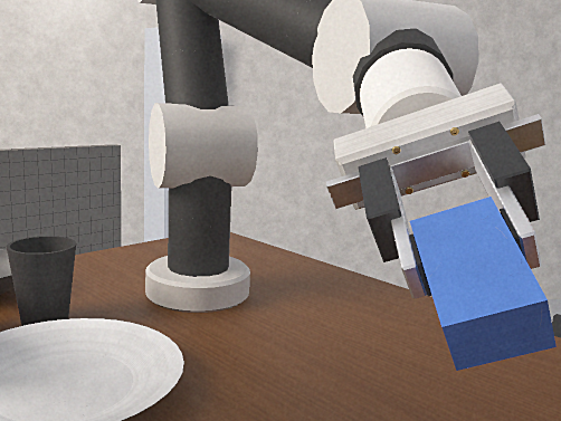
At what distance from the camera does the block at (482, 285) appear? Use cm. It's about 22.7 cm away.
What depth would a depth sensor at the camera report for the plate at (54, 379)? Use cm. Its depth is about 47.5 cm.
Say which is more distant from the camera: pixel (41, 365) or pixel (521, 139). Pixel (41, 365).
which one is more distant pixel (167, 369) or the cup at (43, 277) The cup at (43, 277) is further.
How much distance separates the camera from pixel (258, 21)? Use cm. It's 55.5 cm away.
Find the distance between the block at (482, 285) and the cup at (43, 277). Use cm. roughly 45.6 cm
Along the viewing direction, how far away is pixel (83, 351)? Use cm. It's about 52.4 cm away.
